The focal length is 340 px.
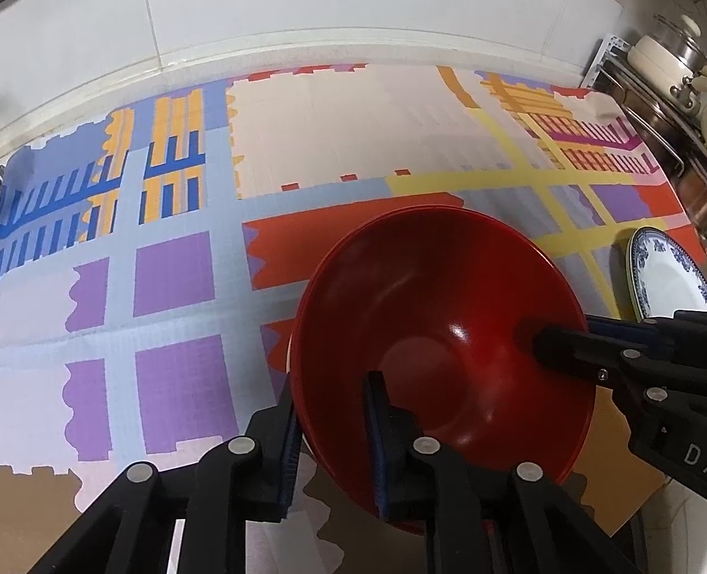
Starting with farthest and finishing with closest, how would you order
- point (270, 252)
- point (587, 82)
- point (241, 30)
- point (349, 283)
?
point (587, 82)
point (241, 30)
point (270, 252)
point (349, 283)

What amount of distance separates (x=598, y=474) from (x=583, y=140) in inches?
17.31

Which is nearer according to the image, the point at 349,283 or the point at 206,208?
the point at 349,283

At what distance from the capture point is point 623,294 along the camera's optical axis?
251 millimetres

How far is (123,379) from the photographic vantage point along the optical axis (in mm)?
173

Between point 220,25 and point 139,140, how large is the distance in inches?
6.34

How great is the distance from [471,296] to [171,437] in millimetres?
180

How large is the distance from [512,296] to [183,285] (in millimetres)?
199

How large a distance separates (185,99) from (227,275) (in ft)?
0.81

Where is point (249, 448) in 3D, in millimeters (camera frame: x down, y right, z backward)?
(39, -24, -72)

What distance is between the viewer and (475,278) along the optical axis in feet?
0.50

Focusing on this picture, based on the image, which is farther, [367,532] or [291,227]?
[291,227]

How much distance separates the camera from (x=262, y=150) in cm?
28.1

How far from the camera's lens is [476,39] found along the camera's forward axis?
38.0cm

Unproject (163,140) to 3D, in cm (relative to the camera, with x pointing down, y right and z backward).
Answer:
(-15.0, -19.0, -28.3)

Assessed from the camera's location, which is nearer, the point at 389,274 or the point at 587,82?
the point at 389,274

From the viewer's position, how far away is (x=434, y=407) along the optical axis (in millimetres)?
152

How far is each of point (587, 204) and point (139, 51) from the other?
20.99 inches

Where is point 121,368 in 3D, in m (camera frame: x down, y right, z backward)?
(0.052, -0.147, -0.176)

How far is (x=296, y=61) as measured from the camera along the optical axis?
0.34m

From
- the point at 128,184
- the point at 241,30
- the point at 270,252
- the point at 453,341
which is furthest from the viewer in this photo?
the point at 241,30

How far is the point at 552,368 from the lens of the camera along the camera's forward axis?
0.12 metres

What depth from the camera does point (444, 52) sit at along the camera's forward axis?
1.248 ft
